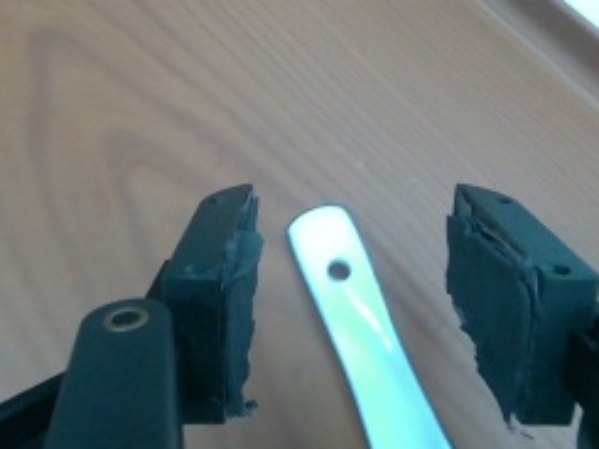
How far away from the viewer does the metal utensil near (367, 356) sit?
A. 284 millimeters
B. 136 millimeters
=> B. 136 millimeters
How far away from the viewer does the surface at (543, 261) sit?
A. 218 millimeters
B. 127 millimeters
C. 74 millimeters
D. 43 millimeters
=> C. 74 millimeters
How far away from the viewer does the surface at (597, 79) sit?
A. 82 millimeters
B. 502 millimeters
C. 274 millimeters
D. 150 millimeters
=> D. 150 millimeters
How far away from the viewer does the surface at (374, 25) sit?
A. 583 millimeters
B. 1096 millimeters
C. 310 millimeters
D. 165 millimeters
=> D. 165 millimeters
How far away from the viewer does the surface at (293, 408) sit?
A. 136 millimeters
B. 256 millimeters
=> A. 136 millimeters
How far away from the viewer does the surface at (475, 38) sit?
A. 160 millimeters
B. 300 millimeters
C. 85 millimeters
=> A. 160 millimeters
